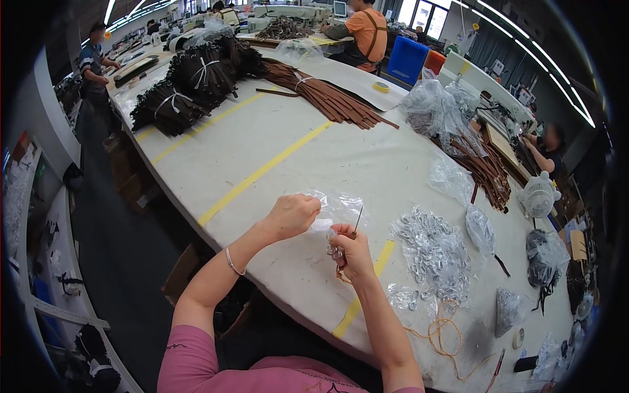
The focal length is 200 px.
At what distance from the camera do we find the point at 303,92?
75.7cm

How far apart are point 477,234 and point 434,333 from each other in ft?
1.02

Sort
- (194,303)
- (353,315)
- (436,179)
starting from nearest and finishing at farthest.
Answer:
(194,303), (353,315), (436,179)

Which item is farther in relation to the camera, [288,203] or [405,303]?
[405,303]

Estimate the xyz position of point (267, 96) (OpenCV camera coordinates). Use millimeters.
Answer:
(-186, -436, 759)

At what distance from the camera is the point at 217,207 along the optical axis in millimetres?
450

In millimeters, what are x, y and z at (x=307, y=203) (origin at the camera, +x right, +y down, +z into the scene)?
(-7, 6, 336)

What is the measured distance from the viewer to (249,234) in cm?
31.8

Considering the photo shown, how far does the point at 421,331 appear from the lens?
337 millimetres

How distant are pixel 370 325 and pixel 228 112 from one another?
0.80 meters

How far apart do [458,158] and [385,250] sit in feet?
1.90

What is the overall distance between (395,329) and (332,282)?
6.64 inches

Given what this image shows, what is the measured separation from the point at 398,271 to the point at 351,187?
25.4 cm

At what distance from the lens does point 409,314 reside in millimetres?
363

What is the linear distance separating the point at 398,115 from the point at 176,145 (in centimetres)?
90.7

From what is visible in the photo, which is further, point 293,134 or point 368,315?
point 293,134

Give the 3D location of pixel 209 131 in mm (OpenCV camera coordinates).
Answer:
(-353, -236, 602)

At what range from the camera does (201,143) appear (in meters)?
0.57

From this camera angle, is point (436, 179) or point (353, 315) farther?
point (436, 179)

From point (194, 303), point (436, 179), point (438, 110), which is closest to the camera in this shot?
point (194, 303)

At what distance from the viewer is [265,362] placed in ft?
1.21

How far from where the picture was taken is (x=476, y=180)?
62.7 cm

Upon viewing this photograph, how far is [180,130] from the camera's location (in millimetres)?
559
